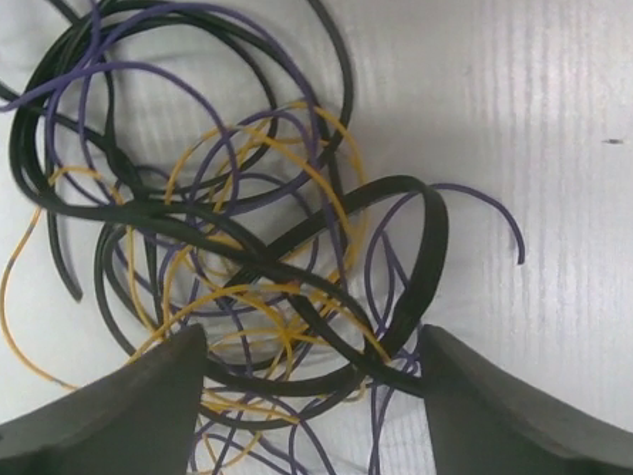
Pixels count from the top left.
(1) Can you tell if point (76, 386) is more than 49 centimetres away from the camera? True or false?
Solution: false
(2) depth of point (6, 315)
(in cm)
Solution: The photo places point (6, 315) at a depth of 22.7 centimetres.
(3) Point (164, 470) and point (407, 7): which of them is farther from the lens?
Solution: For point (164, 470) versus point (407, 7), the deeper object is point (407, 7).
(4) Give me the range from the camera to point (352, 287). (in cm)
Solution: The distance between the camera and point (352, 287) comes out to 19.8 centimetres.
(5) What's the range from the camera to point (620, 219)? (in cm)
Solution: The depth of point (620, 219) is 17.9 centimetres.
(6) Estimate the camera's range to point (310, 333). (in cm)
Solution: The depth of point (310, 333) is 19.2 centimetres.
